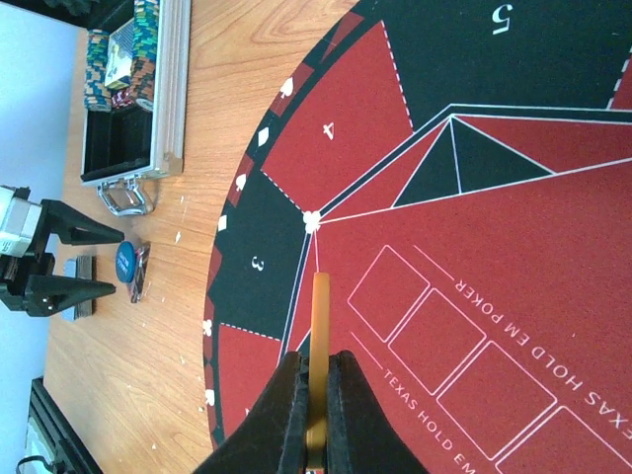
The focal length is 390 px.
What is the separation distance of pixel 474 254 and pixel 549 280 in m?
0.035

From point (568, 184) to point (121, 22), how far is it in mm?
490

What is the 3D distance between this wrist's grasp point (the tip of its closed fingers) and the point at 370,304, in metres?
0.138

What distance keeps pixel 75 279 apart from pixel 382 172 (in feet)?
1.119

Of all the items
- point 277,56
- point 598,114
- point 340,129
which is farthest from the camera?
point 277,56

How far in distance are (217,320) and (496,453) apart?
0.231m

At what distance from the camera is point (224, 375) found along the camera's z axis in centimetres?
32.3

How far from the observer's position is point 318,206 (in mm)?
262

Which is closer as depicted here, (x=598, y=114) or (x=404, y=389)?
(x=598, y=114)

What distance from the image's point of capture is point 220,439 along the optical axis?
322 mm

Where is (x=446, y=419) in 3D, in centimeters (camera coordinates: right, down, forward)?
(6.7, 9.4, 19.6)

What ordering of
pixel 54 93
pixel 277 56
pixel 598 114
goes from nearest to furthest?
1. pixel 598 114
2. pixel 277 56
3. pixel 54 93

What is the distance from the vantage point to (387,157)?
0.227 meters

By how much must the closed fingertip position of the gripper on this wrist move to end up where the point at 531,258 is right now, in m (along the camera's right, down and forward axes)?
(0.096, -0.022, 0.078)

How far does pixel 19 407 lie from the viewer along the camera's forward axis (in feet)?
2.379

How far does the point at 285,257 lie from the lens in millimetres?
280

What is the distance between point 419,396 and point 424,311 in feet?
0.150

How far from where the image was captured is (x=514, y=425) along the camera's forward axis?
17.5cm

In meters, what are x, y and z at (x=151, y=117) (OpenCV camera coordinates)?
(-0.180, -0.129, 0.421)

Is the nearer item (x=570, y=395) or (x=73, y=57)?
(x=570, y=395)

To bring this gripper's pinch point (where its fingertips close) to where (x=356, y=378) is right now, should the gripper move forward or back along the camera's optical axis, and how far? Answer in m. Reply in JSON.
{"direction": "back", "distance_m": 0.019}

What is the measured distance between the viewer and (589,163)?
16.0 centimetres

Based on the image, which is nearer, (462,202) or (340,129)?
(462,202)

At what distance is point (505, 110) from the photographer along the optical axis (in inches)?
7.24

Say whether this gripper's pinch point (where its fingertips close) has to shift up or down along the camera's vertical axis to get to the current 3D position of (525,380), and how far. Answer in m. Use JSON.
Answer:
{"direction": "down", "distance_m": 0.033}

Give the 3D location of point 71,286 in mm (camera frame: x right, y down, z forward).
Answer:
(-248, 53, 390)

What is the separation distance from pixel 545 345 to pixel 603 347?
0.021m
